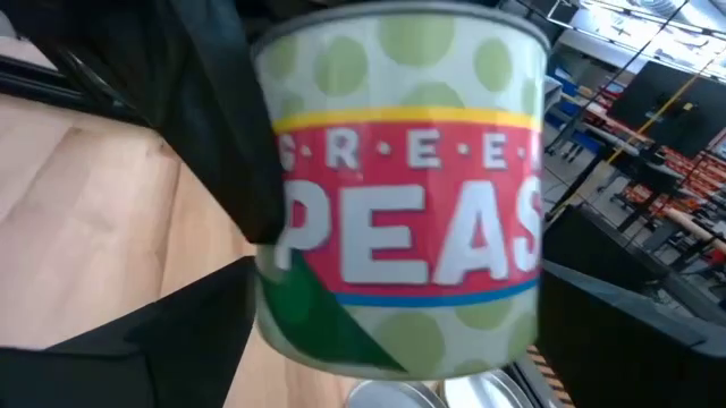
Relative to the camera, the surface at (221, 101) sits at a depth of 0.07 meters.
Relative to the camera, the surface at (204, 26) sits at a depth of 0.07 meters.
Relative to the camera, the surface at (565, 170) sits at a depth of 4.37 meters.
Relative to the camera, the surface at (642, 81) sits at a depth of 2.48 meters.
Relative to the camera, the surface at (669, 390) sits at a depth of 0.06 meters.
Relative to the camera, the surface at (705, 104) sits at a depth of 2.12 meters.
